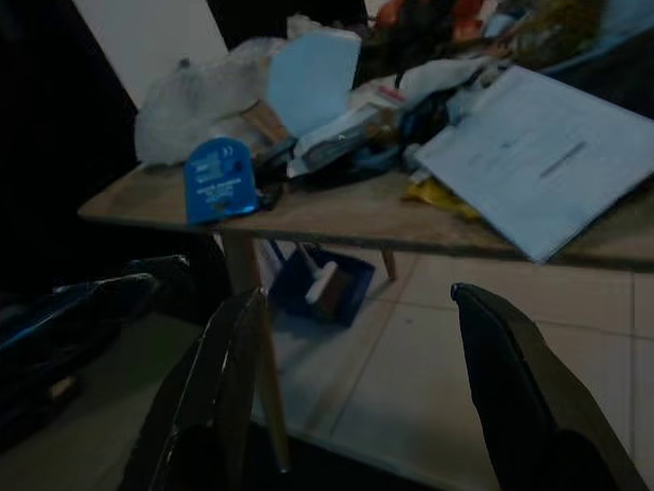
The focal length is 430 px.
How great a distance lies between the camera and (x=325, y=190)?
16.41 inches

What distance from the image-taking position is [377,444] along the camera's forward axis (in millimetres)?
941

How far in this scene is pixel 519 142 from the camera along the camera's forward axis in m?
0.32

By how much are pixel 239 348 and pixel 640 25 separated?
0.42 m

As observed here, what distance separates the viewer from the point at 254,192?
0.41 m

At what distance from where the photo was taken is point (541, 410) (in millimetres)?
68

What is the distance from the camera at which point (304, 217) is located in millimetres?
392

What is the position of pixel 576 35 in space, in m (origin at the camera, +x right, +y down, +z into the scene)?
(0.216, -0.182, 0.372)

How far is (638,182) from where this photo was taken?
257mm

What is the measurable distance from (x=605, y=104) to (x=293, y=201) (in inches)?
10.26

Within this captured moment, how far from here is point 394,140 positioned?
0.40 meters

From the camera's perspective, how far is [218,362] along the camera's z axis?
7.6 centimetres

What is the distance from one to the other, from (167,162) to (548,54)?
47.3 cm

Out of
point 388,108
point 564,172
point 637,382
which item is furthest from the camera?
point 637,382

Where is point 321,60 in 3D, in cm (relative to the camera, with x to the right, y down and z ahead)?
(-0.6, -18.9, 43.8)

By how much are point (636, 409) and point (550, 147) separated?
0.80 m

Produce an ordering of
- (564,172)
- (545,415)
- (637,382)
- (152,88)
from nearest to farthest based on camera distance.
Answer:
1. (545,415)
2. (564,172)
3. (152,88)
4. (637,382)

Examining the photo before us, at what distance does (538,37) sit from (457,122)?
0.12 metres

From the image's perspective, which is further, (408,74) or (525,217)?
(408,74)

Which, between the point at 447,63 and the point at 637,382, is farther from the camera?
the point at 637,382

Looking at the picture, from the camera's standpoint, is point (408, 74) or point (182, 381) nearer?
point (182, 381)

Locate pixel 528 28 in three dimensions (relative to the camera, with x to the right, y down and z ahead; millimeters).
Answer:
(185, -200, 393)
